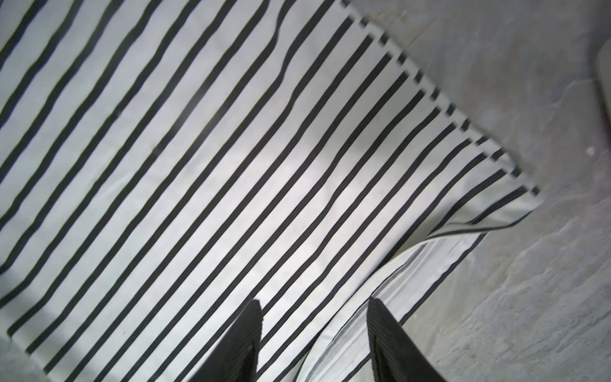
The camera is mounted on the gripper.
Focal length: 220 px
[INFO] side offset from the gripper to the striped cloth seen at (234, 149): 0.059 m to the left
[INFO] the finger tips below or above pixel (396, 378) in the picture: above
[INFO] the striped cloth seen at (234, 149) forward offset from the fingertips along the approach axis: 0.102 m
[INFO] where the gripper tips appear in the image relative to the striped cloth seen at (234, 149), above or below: below
